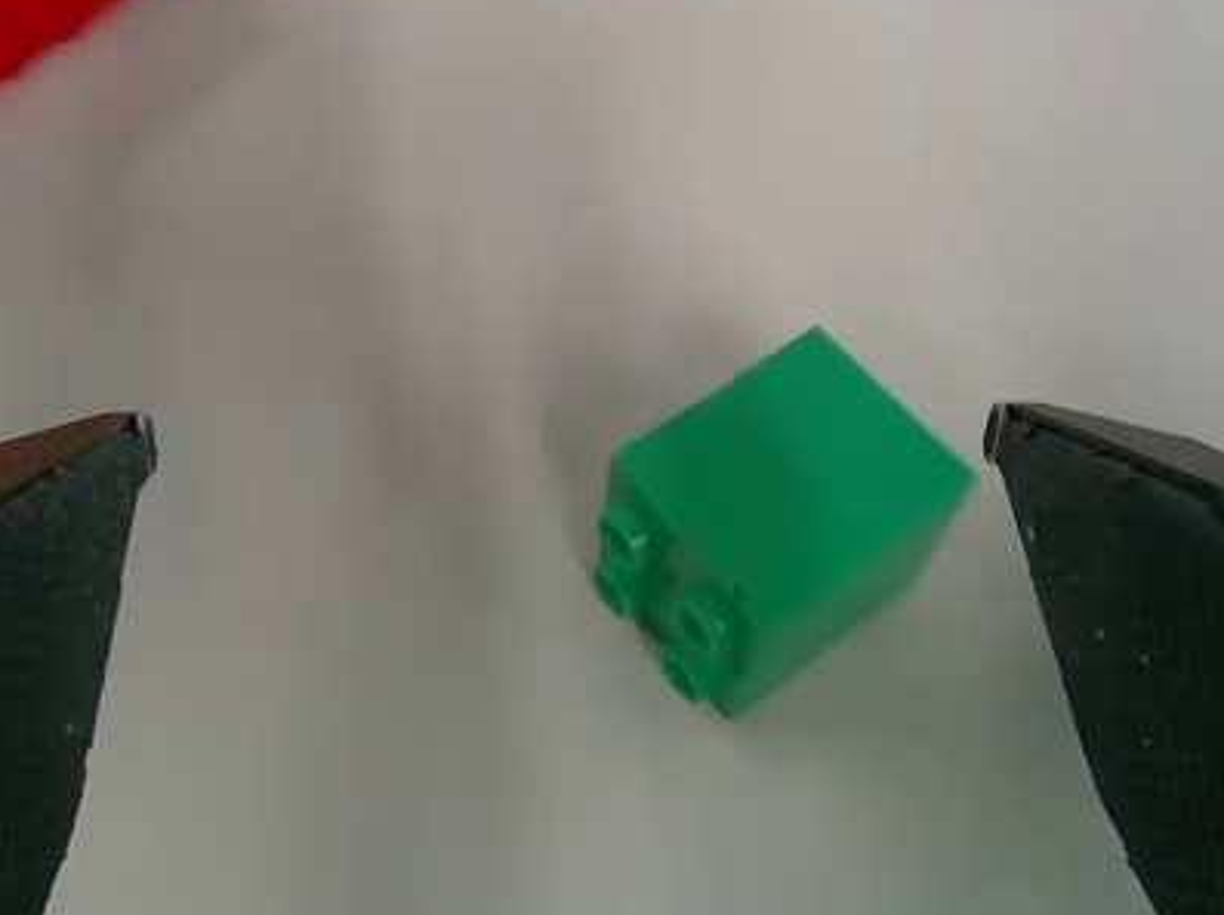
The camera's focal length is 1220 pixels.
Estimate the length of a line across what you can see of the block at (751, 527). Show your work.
Actual size ≈ 4.6 cm
Endpoints: (631, 621), (904, 410)
Size in pixels = √((904 − 631)² + (621 − 410)²) = 345 px
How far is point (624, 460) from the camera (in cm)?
14.9
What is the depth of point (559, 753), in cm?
15.8
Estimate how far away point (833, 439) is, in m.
0.150
